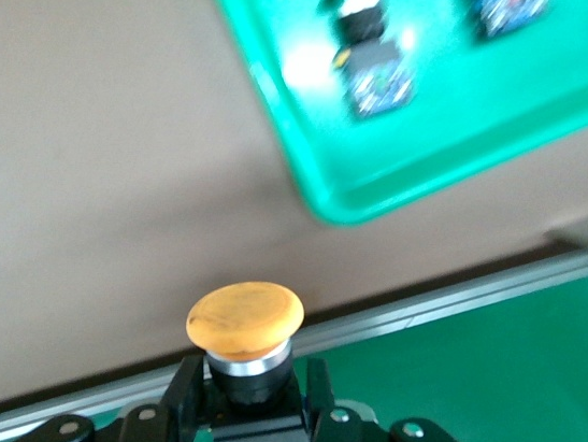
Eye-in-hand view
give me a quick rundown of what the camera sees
A shiny green tray with a few small, blurry parts sits at the top right on a plain grey-beige surface. A yellow dome on black hardware pokes in from the bottom. Behind it, a silvery metal strip runs diagonally along the edge of a green area.
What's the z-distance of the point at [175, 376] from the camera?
Approx. 14.0 centimeters.
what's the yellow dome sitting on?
A black base with a silver ring
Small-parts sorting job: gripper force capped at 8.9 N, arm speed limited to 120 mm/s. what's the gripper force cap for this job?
The gripper force is capped at 8.9 N.
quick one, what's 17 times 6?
17 times 6 is 102.
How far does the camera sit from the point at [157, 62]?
Approx. 27.3 centimeters.
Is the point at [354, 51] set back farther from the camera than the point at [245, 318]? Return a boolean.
True
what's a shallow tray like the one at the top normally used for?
Holding or carrying small items
